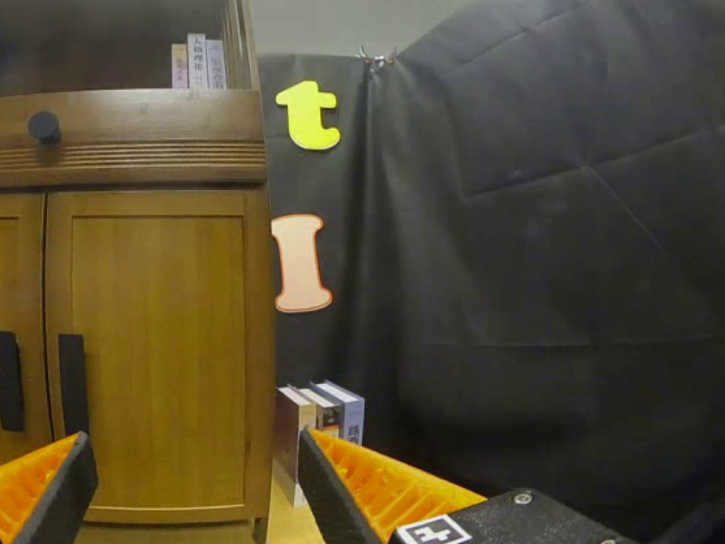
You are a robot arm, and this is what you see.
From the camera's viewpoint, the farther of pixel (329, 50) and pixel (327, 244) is pixel (329, 50).
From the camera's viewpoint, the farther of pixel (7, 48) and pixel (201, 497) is pixel (7, 48).
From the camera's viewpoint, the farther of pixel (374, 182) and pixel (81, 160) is pixel (374, 182).
